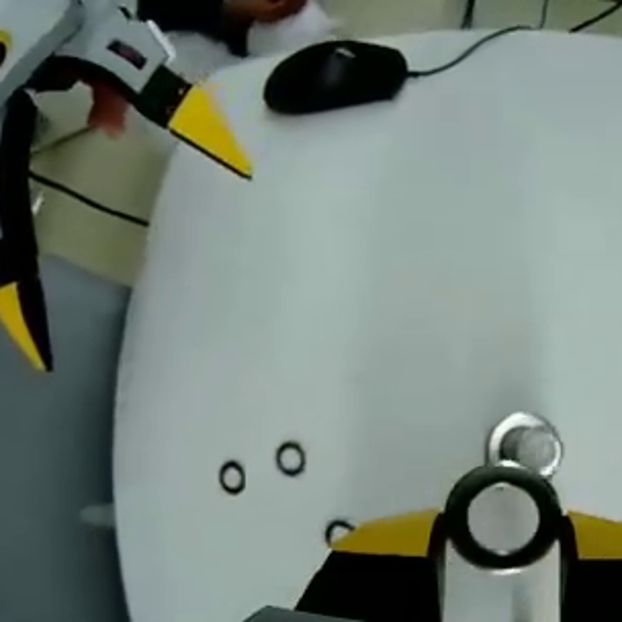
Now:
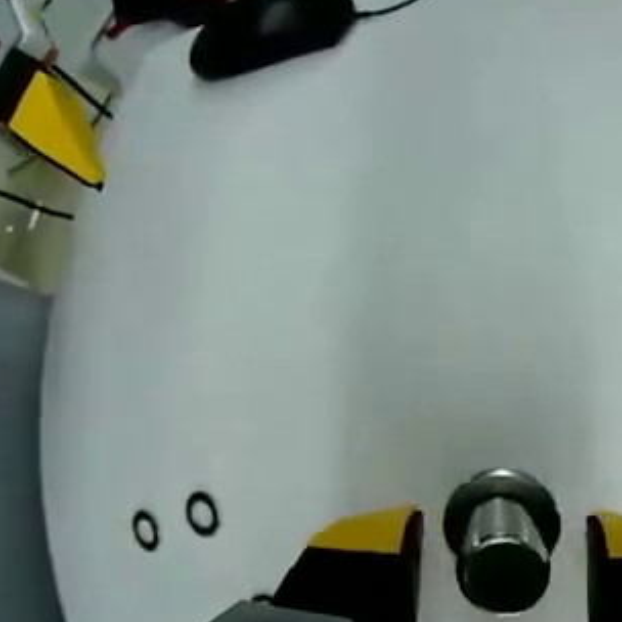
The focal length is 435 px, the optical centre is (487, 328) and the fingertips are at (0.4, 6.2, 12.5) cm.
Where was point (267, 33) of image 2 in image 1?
[331, 83]
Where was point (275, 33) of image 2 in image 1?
[338, 84]
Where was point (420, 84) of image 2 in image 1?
[464, 143]
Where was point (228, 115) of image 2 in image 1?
[297, 149]
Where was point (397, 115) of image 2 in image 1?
[447, 168]
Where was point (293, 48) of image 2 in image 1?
[354, 97]
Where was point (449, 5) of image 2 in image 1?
[486, 70]
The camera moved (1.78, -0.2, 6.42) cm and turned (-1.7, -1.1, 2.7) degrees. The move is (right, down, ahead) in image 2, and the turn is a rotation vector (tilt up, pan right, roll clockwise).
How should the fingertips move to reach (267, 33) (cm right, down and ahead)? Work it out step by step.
Same point in image 1: (331, 83)
Lens distortion: too large to triangulate
Estimated depth ~ 18.0 cm
Right of the camera ~ -12.4 cm
Down from the camera ~ -16.7 cm
From the fingertips = (right, down, depth) - fingertips = (-12.4, -16.7, 18.0) - (0.4, 6.2, 12.5) = (-12.8, -22.9, 5.5) cm
Between the fingers? no
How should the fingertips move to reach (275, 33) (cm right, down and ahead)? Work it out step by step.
Same point in image 1: (338, 84)
Lens distortion: too large to triangulate
Estimated depth ~ 18.1 cm
Right of the camera ~ -11.9 cm
Down from the camera ~ -16.6 cm
From the fingertips = (right, down, depth) - fingertips = (-11.9, -16.6, 18.1) - (0.4, 6.2, 12.5) = (-12.3, -22.8, 5.6) cm
Between the fingers? no
